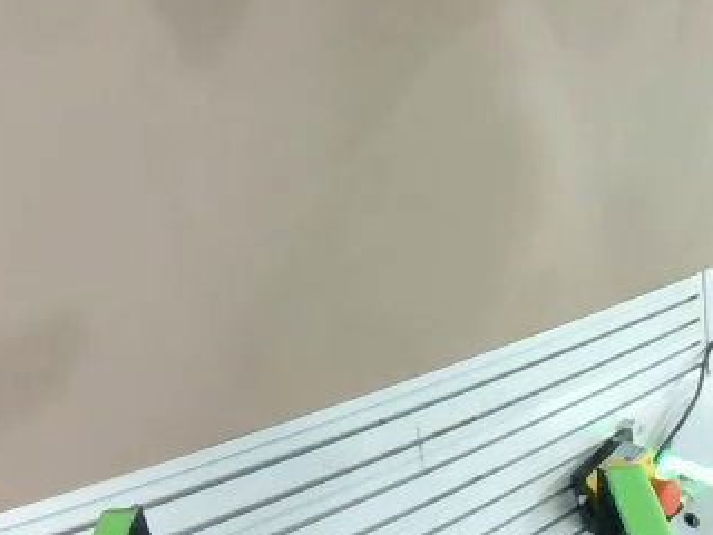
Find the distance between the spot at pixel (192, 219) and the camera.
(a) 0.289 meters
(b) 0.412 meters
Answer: (b) 0.412 meters
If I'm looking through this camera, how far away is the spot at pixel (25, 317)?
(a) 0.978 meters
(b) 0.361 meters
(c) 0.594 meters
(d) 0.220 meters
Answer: (b) 0.361 meters
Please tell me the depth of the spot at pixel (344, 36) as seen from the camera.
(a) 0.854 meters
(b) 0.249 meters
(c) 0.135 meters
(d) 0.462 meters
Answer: (d) 0.462 meters
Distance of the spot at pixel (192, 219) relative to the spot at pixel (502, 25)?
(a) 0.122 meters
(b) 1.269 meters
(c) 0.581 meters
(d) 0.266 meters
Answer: (d) 0.266 meters
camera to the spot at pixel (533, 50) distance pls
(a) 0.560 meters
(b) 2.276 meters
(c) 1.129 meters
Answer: (a) 0.560 meters
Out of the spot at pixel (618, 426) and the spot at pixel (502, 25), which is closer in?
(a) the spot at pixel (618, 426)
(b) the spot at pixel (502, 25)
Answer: (b) the spot at pixel (502, 25)
